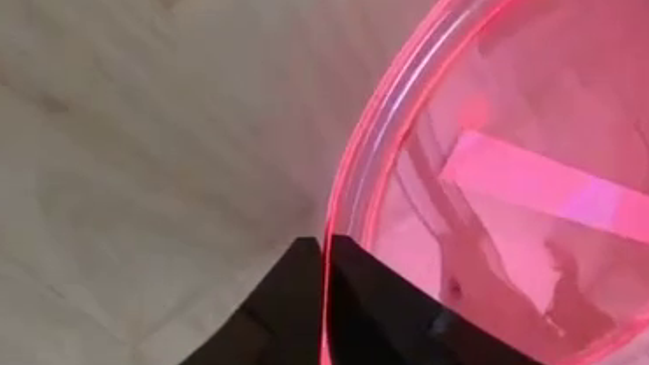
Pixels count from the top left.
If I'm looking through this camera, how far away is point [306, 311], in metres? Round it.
Maybe 0.07 m.

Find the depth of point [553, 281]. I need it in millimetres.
153 mm, roughly.

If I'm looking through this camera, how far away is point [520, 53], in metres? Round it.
I'd say 0.12 m.

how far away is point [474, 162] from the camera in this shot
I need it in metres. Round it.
0.13 m.

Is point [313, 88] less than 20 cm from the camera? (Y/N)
Y

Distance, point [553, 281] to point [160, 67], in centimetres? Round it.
That's roughly 11 cm.

